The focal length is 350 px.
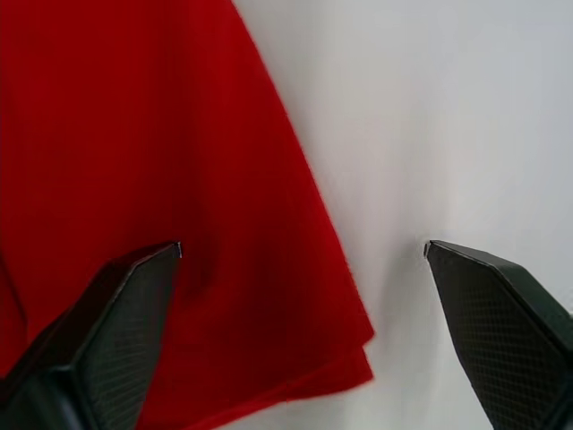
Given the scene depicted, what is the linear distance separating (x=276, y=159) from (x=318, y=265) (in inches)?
1.19

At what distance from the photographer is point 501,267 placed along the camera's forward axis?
7.1 centimetres

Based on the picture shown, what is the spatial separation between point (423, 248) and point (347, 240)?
2.4 centimetres

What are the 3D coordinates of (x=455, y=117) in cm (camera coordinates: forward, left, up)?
(10.5, -5.0, 2.9)

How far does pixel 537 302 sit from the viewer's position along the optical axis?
6.2cm

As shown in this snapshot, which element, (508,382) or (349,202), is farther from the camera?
(349,202)

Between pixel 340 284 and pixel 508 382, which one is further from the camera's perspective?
pixel 340 284

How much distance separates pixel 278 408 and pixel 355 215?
0.189ft

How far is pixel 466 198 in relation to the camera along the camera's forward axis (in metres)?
0.104

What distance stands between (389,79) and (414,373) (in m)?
0.086

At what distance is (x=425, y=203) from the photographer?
103 millimetres

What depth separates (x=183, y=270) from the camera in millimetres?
95

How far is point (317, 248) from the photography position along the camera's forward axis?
0.304 ft

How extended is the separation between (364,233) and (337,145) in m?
0.027

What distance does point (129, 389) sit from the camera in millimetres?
66

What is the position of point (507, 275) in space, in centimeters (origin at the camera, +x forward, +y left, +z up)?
(6.8, -4.3, -1.2)

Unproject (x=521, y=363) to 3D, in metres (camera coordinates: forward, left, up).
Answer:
(0.062, -0.041, -0.026)

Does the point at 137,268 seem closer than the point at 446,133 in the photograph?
Yes

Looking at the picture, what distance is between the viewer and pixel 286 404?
3.60 inches

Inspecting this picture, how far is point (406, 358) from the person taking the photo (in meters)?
0.101

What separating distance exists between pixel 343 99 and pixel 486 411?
8.5 cm
